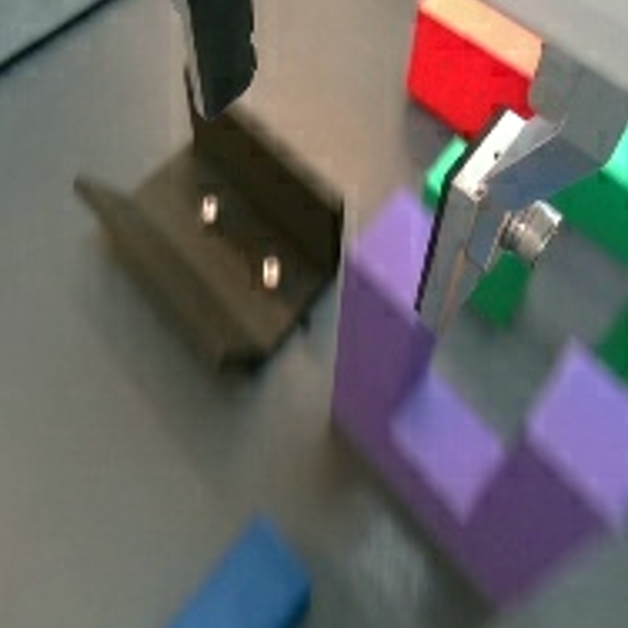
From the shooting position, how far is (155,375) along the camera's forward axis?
0.268 meters

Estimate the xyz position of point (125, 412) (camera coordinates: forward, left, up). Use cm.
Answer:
(25.9, 9.5, -3.7)

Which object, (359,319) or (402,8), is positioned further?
(402,8)

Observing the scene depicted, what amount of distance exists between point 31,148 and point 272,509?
0.797 ft

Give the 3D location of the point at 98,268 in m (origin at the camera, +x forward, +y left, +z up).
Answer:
(0.295, 0.124, 0.020)

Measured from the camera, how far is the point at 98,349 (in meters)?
0.273

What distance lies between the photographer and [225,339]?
244mm

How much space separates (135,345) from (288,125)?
0.151m

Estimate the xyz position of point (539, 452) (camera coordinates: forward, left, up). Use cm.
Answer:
(15.4, -6.5, -3.0)

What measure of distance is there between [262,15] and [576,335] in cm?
28.1

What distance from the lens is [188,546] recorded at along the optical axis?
234mm

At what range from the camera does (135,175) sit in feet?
1.067

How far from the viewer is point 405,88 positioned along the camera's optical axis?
14.33 inches

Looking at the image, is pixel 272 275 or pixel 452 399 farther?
pixel 272 275

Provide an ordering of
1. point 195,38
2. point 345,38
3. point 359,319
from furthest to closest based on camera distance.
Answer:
point 345,38
point 359,319
point 195,38

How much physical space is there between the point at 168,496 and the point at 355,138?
20.5cm

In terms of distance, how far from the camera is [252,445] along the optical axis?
254 millimetres

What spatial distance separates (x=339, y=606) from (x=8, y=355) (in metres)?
0.195

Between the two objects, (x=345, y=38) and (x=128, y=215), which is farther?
(x=345, y=38)

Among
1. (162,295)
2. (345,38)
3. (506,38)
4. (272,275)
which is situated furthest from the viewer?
(345,38)

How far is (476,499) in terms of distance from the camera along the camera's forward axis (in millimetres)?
196

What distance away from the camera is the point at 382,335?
18.9 cm

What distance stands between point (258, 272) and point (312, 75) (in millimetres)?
139
